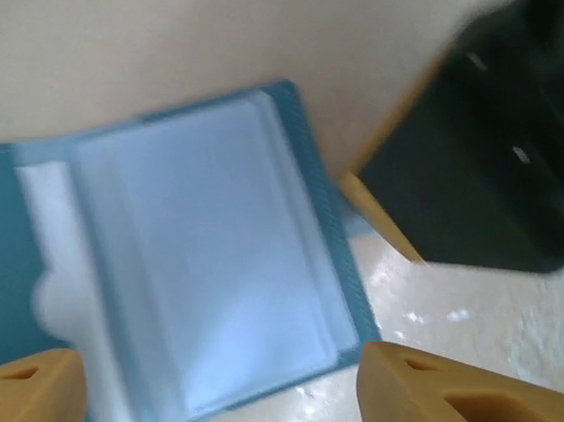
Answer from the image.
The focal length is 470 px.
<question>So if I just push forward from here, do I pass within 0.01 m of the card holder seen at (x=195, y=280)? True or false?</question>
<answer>False.</answer>
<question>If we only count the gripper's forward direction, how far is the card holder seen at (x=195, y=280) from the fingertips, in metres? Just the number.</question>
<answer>0.063</answer>
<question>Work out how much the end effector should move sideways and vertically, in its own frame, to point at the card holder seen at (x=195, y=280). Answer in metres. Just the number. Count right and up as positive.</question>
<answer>-0.008, -0.026</answer>
